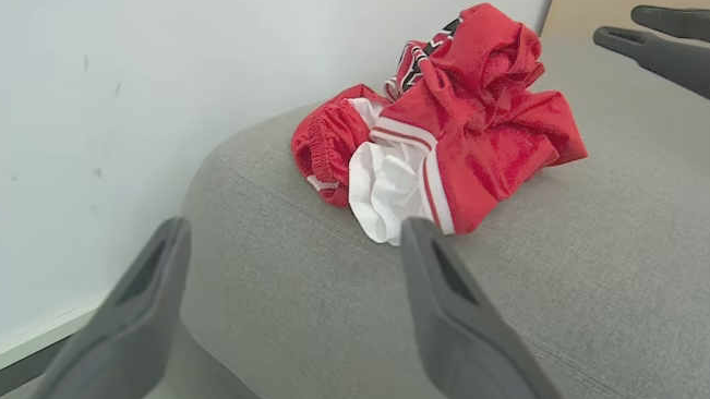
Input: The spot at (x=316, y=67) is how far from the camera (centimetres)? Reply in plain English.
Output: From where the picture was taken, the spot at (x=316, y=67) is about 83.7 centimetres away.
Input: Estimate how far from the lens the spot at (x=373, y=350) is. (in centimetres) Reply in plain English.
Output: The spot at (x=373, y=350) sits 44.3 centimetres from the camera.
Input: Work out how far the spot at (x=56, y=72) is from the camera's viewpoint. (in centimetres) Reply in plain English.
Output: From the viewpoint of this photo, the spot at (x=56, y=72) is 50.3 centimetres away.
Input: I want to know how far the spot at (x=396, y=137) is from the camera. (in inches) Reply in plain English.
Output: Relative to the camera, the spot at (x=396, y=137) sits at a depth of 17.6 inches.
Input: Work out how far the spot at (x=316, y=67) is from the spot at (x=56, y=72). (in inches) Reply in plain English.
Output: Measured in 3D, the distance from the spot at (x=316, y=67) to the spot at (x=56, y=72) is 16.5 inches.
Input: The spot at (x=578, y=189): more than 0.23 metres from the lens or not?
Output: Yep
